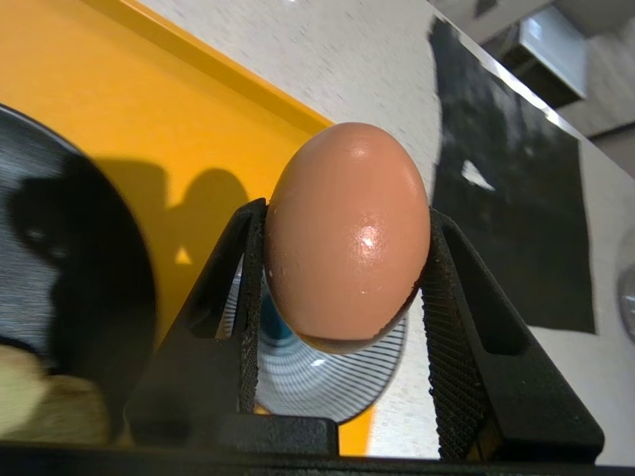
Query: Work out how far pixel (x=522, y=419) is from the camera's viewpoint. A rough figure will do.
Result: Maybe 7 cm.
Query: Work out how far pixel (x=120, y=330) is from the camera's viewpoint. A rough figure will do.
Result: Maybe 19 cm.
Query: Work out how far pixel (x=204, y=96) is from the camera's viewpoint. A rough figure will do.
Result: Maybe 24 cm.
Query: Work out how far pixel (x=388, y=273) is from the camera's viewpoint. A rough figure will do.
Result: Maybe 10 cm.
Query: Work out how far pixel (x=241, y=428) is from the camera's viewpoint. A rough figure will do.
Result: Maybe 6 cm.
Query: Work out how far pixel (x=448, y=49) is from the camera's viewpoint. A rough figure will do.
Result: Maybe 37 cm.
